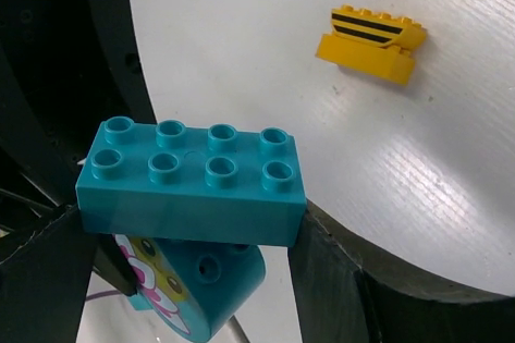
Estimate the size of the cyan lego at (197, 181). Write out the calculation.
True size ≈ 6.4 cm
Edges: (80, 173), (303, 189)
Size in the image = √((303 − 80)² + (189 − 173)²) = 224 px
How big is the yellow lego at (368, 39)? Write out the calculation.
True size ≈ 5.7 cm
Edges: (333, 28), (410, 53)
Size in the image = √((410 − 333)² + (53 − 28)²) = 81 px
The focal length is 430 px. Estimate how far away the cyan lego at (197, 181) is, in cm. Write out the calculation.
Distance = focal length × true size ÷ size in the image = 430 × 6.4 ÷ 224 = 12.3 cm
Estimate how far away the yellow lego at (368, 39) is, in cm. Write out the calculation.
Distance = focal length × true size ÷ size in the image = 430 × 5.7 ÷ 81 = 30.3 cm
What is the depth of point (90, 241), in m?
0.133
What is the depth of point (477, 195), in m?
0.275
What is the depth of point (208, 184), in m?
0.121
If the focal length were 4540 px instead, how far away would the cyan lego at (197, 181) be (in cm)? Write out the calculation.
Distance = focal length × true size ÷ size in the image = 4540 × 6.4 ÷ 224 = 129.7 cm
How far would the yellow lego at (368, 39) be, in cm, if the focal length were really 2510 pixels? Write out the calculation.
Distance = focal length × true size ÷ size in the image = 2510 × 5.7 ÷ 81 = 176.6 cm
